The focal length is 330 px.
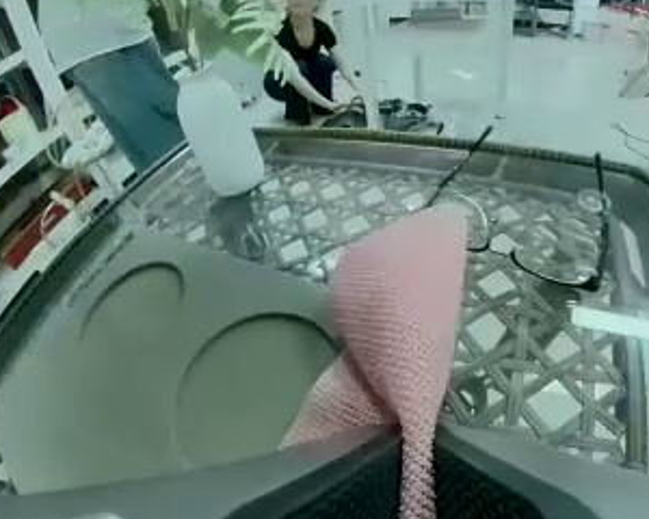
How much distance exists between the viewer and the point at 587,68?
2.088 metres

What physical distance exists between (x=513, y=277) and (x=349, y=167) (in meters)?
0.208

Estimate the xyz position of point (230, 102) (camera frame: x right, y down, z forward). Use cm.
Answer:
(-9.2, -14.3, 29.5)

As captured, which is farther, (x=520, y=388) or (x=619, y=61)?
(x=619, y=61)

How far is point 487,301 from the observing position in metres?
0.198

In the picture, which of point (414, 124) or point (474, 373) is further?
point (414, 124)

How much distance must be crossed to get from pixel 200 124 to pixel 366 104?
1.201 m

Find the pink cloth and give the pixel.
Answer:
(403,342)

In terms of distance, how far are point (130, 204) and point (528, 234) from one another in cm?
46.2

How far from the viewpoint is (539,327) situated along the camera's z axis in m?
0.174

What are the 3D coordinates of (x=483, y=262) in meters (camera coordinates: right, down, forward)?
(0.115, 0.002, 0.219)

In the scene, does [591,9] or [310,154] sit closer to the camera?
[310,154]

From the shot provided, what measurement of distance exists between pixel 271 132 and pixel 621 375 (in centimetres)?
45.5

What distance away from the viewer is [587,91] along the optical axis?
1735mm

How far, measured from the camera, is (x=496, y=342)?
178 mm

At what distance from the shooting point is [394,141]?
0.340 meters

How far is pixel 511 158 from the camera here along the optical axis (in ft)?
0.919

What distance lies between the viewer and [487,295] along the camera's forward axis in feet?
0.660
